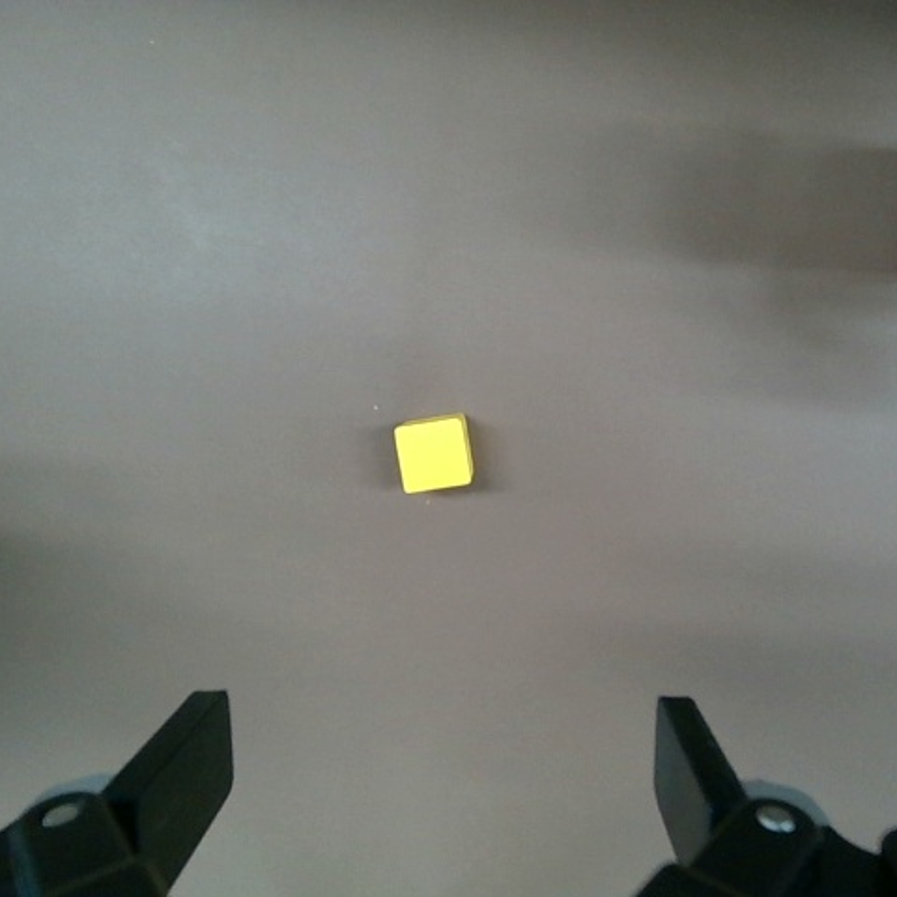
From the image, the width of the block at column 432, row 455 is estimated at 5.5 centimetres.
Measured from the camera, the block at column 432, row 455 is 52.3 centimetres away.
